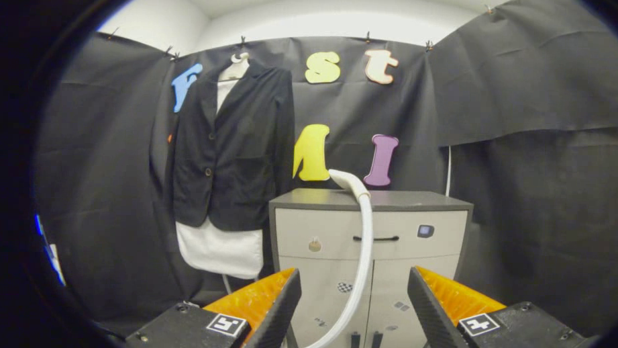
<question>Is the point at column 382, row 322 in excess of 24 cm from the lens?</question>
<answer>yes</answer>
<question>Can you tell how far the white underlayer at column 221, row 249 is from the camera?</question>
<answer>60.2 cm</answer>
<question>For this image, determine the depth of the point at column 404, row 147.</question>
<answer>108.8 cm</answer>
